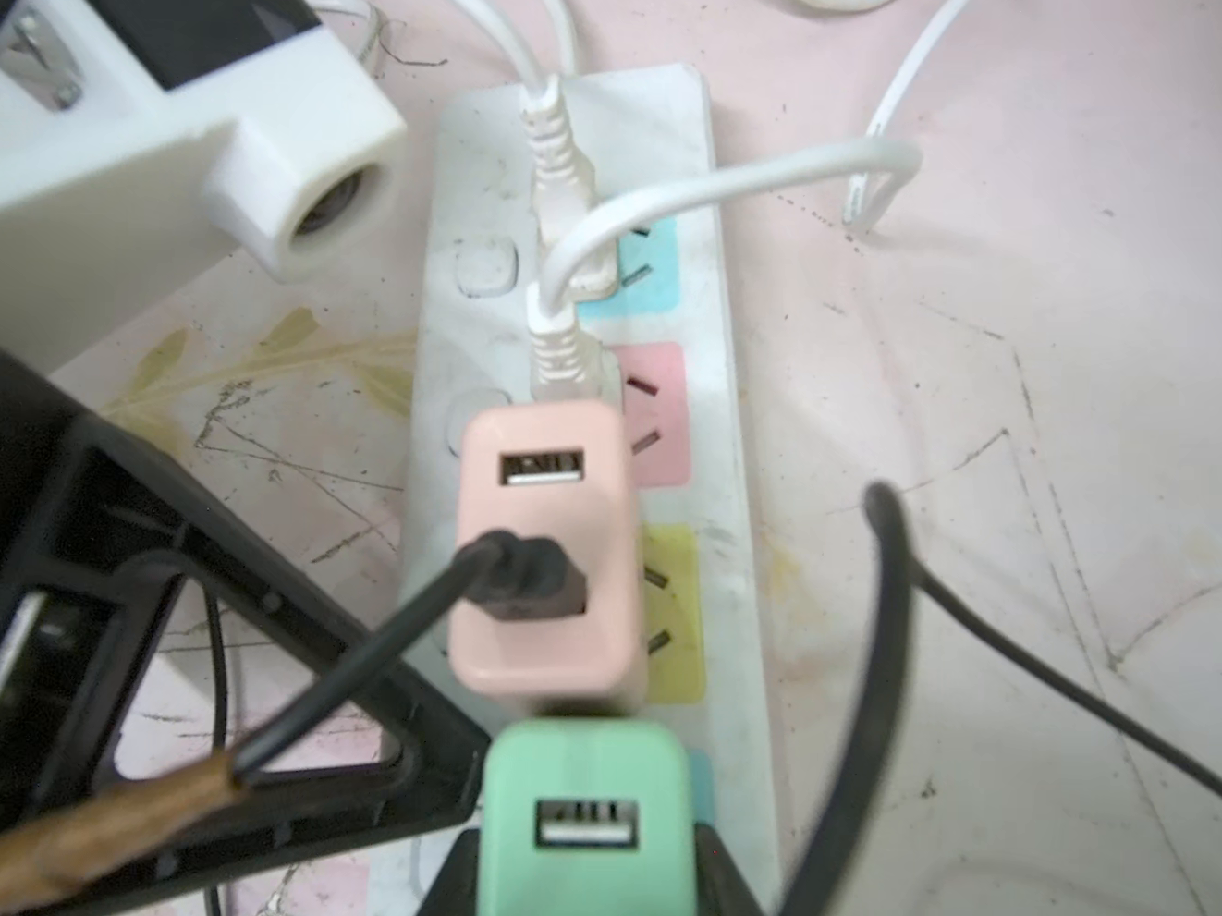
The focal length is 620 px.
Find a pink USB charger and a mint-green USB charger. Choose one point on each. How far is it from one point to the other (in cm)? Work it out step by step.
Pink USB charger: pixel (542, 457), depth ≈ 9.0 cm
Mint-green USB charger: pixel (584, 865), depth ≈ 7.9 cm
Difference in the image plane ≈ 5.0 cm
Depth difference = 9.0 - 7.9 = 1.1 cm
Total distance = √(difference in the image plane² + depth difference²) = √(5.0² + 1.1²) = 5.1 cm
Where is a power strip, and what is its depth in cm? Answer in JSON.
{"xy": [640, 114], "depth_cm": 16.7}
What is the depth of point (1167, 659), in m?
0.139
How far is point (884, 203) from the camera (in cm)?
17.7
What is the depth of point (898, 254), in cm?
17.8
